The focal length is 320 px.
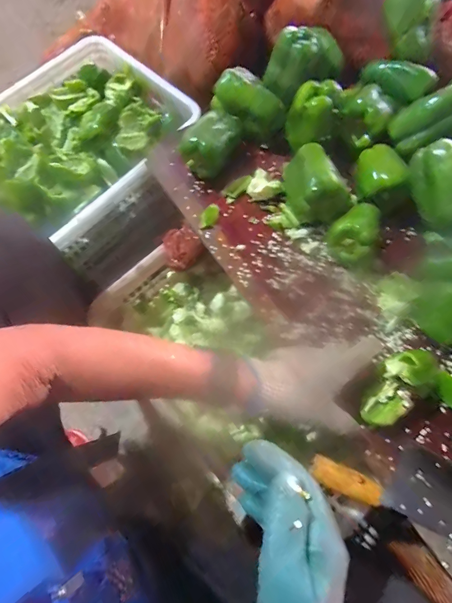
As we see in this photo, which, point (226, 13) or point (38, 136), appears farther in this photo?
point (38, 136)

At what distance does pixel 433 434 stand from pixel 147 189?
2.214ft

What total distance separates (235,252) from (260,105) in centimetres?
24.4

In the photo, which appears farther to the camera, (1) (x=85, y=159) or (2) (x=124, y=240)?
(2) (x=124, y=240)

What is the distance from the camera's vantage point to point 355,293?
1.545 feet

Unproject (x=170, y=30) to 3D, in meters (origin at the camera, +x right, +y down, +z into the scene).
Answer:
(-0.122, -0.598, 0.713)

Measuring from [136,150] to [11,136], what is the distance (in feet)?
0.872

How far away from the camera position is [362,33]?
541 millimetres

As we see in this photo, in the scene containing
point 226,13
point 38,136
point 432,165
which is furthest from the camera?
point 38,136

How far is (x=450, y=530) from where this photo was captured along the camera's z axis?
38.2cm

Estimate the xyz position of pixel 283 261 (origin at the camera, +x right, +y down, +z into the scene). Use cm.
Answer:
(8.7, -6.1, 49.2)

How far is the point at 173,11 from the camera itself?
69.9 centimetres

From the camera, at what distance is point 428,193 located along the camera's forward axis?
0.413m

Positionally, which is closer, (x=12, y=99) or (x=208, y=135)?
(x=208, y=135)

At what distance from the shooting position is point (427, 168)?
0.411 meters

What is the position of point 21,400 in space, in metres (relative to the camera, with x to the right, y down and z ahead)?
(-0.158, 0.077, 0.251)

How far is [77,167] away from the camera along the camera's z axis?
2.209 feet

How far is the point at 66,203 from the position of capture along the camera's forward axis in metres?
0.646

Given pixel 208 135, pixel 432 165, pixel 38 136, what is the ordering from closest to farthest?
pixel 432 165 < pixel 208 135 < pixel 38 136

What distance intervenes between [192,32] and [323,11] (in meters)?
0.275

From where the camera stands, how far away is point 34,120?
2.341ft

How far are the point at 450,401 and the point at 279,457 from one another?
288mm

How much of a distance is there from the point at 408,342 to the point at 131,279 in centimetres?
44.3
